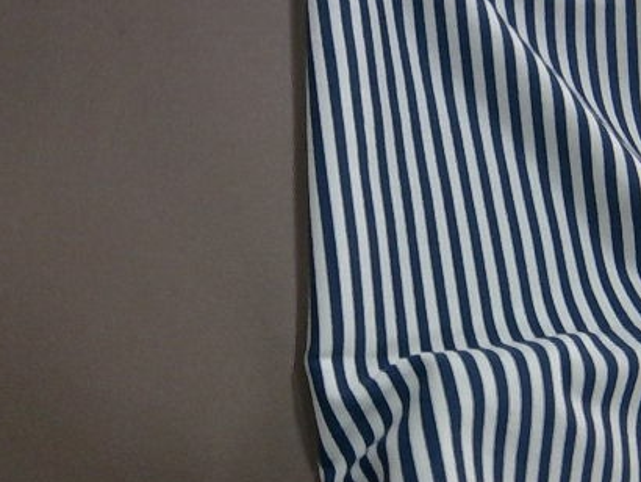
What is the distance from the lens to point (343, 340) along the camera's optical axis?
0.630 feet

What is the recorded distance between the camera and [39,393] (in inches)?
6.89

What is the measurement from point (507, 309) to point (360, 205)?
0.05 meters

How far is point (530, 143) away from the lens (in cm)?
22.4

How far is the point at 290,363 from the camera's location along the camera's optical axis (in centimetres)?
18.8

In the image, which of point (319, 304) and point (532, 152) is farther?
point (532, 152)

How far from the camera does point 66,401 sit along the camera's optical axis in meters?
0.18

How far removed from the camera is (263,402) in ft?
0.60

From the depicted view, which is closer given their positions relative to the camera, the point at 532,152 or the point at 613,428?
the point at 613,428

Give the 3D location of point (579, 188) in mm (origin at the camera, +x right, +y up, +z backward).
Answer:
(81, 16, -224)

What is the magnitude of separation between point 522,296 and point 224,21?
0.384ft

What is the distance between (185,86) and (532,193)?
108 millimetres

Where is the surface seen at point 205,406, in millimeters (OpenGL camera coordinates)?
(-28, -41, -181)

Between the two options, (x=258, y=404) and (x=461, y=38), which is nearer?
(x=258, y=404)

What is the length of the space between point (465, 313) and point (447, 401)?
3.1 cm

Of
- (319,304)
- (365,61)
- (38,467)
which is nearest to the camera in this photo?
(38,467)

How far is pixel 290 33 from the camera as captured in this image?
0.703ft

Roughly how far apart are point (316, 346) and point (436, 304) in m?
0.04

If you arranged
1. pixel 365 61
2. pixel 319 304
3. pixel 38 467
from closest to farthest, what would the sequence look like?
1. pixel 38 467
2. pixel 319 304
3. pixel 365 61

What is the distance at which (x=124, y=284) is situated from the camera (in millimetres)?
185

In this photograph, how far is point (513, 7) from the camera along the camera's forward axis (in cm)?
23.6

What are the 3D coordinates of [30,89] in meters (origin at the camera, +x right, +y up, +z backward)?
(-0.075, 0.039, -0.194)

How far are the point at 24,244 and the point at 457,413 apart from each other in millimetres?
115
